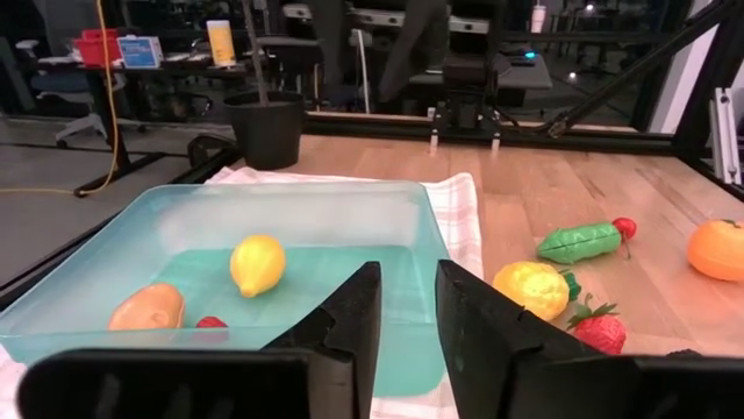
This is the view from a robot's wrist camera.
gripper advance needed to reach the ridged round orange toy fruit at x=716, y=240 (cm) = 20.4
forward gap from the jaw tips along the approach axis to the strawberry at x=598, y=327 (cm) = 11.5
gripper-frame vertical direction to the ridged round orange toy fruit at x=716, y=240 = down
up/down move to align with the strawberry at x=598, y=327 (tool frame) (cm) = down 10.3
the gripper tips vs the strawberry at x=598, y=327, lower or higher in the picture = higher
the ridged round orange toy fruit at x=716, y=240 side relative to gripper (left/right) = right
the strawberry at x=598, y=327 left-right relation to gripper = right
